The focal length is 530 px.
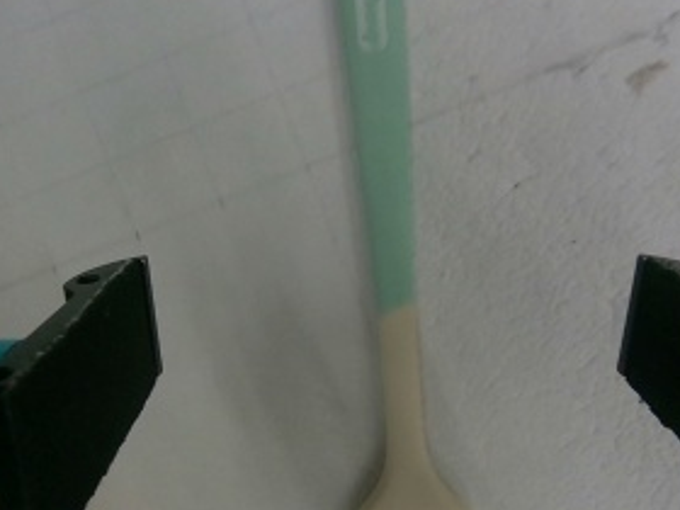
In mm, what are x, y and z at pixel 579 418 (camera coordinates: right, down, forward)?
(61, 42, 134)

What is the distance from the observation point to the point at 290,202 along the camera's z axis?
0.13 meters

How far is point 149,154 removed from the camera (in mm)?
135

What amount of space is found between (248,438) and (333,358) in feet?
0.10

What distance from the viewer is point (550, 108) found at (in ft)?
0.43

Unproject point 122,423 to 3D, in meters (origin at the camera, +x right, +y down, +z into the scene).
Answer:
(-0.035, 0.027, 0.085)

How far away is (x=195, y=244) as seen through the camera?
13.5cm

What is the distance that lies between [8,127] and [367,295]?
103 millimetres

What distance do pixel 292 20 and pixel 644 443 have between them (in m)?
0.14

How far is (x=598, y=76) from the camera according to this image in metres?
0.13

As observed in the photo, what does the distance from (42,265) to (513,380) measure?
0.12 meters

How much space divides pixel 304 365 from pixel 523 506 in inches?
2.63

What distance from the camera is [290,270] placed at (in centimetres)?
13.5

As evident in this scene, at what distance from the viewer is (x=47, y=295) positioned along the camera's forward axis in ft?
0.45

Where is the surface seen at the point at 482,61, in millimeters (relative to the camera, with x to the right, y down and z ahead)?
(35, -48, 133)

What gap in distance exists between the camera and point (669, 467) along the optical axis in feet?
0.44

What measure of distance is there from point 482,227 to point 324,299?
0.04 metres

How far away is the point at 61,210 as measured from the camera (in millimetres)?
136
